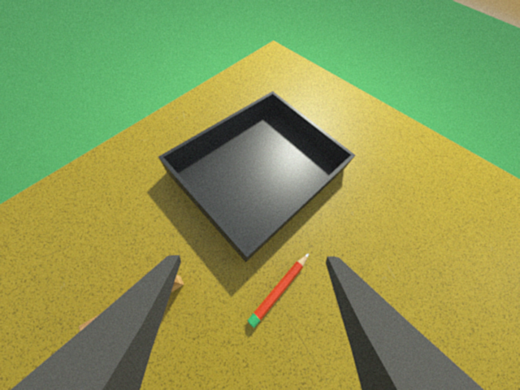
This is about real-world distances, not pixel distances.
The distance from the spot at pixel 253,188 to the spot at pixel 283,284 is 13 cm.
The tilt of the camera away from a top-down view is 27 deg.
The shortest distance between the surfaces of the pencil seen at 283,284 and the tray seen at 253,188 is 4 cm.
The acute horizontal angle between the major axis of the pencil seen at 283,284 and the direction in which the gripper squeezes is 47 deg.
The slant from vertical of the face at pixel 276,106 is 0 deg.
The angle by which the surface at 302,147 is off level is 0 deg.
